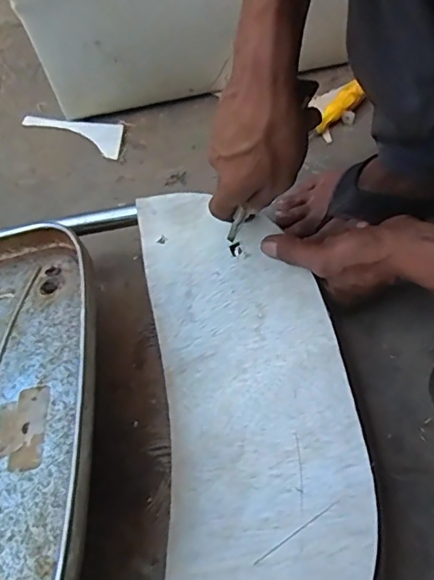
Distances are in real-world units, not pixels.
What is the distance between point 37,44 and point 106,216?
292mm

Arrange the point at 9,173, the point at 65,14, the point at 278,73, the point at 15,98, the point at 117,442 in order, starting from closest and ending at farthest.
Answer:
the point at 278,73
the point at 117,442
the point at 65,14
the point at 9,173
the point at 15,98

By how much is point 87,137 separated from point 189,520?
20.89 inches

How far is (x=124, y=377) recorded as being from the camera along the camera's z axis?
1.643ft

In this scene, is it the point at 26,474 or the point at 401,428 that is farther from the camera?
the point at 401,428

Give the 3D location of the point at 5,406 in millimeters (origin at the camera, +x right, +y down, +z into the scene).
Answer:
(-166, 93, 414)

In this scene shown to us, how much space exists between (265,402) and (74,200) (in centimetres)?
37.4

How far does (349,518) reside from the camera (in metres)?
0.345

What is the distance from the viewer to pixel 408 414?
1.428 feet

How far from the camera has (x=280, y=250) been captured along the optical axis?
46.6 cm

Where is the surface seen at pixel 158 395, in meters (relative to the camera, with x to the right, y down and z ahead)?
(-0.054, 0.098, 0.482)

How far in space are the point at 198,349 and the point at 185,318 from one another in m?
0.033

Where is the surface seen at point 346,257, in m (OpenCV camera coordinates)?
(0.107, -0.026, 0.424)

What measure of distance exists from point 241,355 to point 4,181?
1.393ft

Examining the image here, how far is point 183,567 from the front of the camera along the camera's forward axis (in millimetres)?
362

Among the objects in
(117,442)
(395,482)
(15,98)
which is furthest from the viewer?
(15,98)

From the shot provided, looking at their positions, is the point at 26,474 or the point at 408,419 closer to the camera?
the point at 26,474

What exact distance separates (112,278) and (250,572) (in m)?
0.334

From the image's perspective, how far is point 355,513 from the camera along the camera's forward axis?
0.345 meters

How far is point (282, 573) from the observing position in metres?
0.334

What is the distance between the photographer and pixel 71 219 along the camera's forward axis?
0.513m

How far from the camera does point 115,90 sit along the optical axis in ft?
2.323
